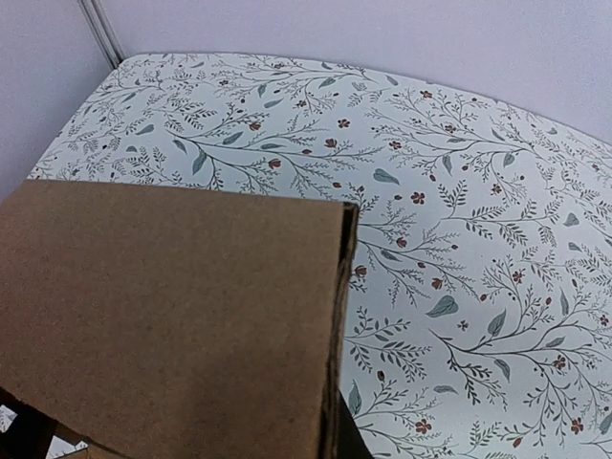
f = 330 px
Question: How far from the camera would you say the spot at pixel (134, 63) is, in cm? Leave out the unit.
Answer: 54.7

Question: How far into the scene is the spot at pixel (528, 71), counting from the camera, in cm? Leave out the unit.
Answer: 37.1

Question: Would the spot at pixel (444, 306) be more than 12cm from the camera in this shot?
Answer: yes

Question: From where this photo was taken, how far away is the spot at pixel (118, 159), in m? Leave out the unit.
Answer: 0.412

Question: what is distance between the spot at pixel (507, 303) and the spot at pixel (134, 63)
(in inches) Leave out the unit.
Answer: 29.3

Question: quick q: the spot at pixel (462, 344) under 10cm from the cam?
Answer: no

